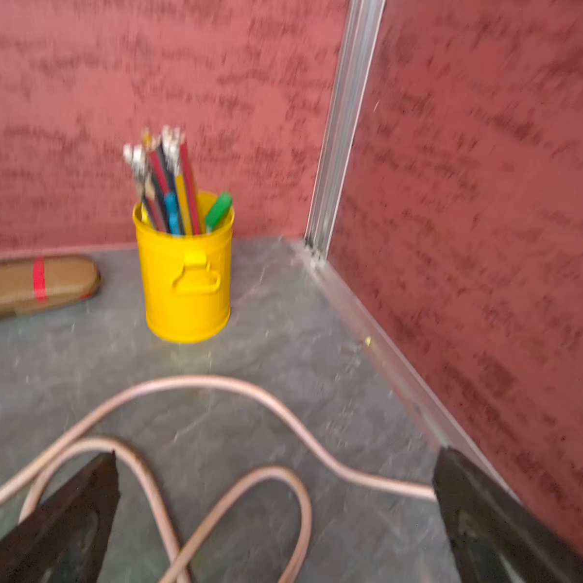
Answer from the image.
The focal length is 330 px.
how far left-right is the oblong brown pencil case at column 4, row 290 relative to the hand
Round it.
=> left 26cm
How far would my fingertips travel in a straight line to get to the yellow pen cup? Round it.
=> about 22cm
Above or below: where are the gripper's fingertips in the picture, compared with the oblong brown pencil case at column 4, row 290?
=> below
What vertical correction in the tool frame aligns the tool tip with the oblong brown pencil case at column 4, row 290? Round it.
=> down 6cm
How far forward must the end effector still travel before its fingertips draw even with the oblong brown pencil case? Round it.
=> about 22cm
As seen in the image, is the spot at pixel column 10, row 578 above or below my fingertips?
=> below
